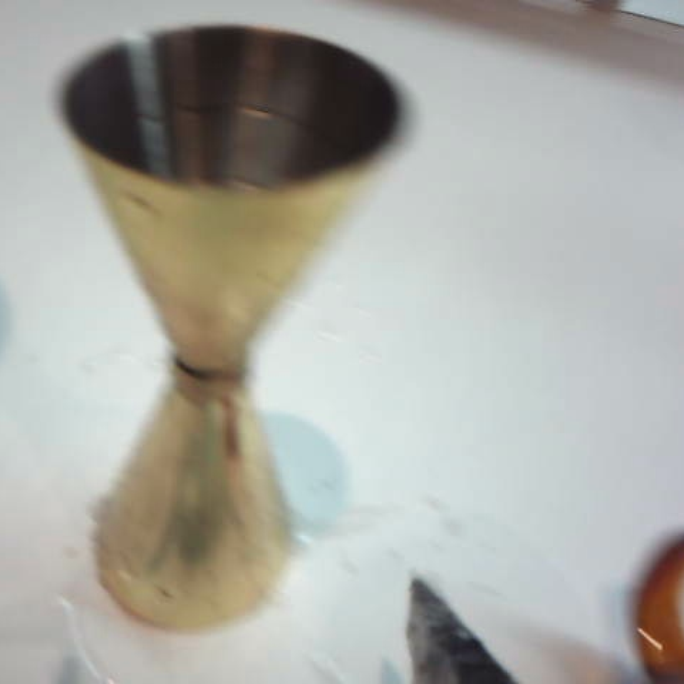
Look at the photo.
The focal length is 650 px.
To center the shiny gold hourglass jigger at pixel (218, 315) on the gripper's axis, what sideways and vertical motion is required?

Right 0.4 cm and up 3.8 cm.

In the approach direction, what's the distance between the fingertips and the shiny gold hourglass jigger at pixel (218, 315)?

1.5 cm.

